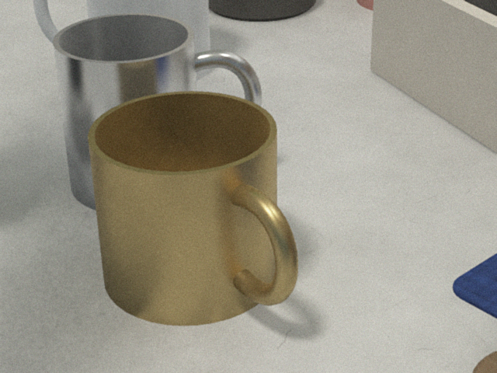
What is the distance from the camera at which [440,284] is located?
461 mm

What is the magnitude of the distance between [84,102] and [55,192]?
0.07 meters

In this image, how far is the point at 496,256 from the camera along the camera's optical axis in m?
0.48

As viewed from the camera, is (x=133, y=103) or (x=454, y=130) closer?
(x=133, y=103)

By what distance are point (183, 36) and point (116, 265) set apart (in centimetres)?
15.2

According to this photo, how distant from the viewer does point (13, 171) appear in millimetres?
567

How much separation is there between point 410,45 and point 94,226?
254 millimetres

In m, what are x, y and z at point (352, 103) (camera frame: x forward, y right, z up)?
(0.643, 0.070, 0.056)

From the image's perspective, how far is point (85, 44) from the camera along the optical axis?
21.17 inches

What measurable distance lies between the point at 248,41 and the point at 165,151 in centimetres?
28.5

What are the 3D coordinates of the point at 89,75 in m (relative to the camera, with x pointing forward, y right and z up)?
(0.484, -0.081, 0.056)

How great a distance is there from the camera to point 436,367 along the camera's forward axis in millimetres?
408

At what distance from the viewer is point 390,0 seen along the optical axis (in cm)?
64.3

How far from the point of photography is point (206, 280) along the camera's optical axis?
1.392ft

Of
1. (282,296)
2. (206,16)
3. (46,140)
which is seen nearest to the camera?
(282,296)

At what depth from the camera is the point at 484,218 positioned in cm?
51.2

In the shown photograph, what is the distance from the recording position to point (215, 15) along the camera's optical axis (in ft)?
2.62

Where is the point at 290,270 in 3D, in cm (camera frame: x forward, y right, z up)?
(39.5, 1.7, -3.5)

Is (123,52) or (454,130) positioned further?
(454,130)

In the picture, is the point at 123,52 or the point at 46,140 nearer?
the point at 123,52

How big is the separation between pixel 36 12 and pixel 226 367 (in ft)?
1.12

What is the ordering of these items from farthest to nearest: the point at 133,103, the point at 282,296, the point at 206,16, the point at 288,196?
1. the point at 206,16
2. the point at 288,196
3. the point at 133,103
4. the point at 282,296

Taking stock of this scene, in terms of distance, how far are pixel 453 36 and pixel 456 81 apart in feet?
0.09
